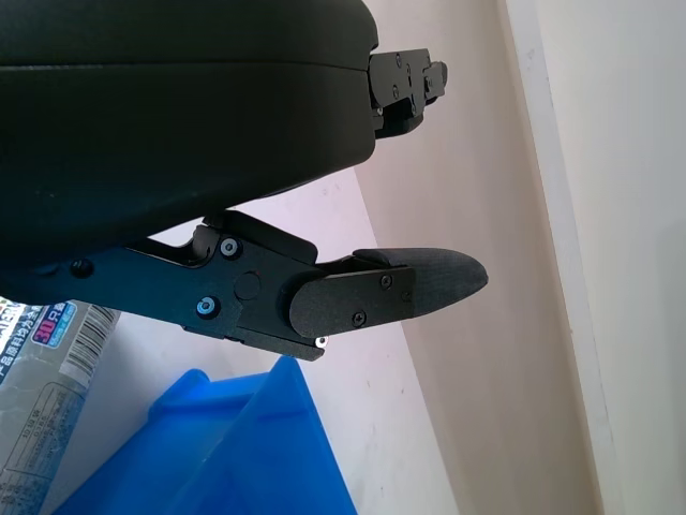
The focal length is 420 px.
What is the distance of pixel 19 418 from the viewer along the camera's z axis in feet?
0.305

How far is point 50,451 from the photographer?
0.100m

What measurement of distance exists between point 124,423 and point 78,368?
106mm

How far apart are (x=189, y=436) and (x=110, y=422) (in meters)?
0.040

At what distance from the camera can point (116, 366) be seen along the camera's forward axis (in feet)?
0.653

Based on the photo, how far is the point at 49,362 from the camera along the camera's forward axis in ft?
0.339

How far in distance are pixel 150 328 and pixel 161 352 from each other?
0.048 ft

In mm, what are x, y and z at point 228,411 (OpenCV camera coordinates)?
(-53, 73, 195)

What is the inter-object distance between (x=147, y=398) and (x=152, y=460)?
0.041m

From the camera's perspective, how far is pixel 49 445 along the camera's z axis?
0.099 metres

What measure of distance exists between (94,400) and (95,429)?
1.3cm

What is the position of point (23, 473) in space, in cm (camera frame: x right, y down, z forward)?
(-7.0, 4.8, 9.1)

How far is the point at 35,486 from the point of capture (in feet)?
0.311

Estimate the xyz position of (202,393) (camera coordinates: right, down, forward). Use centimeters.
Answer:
(-7.1, 7.1, 21.3)

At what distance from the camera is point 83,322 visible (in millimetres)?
118

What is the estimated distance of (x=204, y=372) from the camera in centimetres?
24.7

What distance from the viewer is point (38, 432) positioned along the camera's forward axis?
0.096 meters
